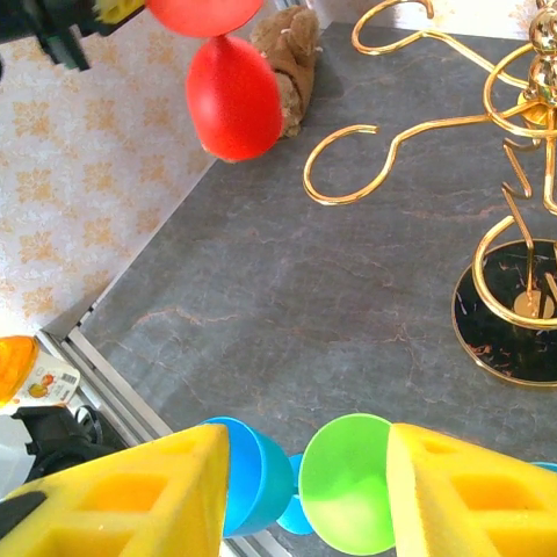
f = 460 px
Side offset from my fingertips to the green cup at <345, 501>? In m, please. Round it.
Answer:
right 0.03
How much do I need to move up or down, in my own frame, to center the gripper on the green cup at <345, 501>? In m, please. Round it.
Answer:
down 0.23
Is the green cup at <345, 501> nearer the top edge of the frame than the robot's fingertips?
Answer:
no
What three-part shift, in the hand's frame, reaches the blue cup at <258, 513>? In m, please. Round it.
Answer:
left 0.03, down 0.21, forward 0.14
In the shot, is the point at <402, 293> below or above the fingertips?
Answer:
above
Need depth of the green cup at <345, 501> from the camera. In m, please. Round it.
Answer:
0.34
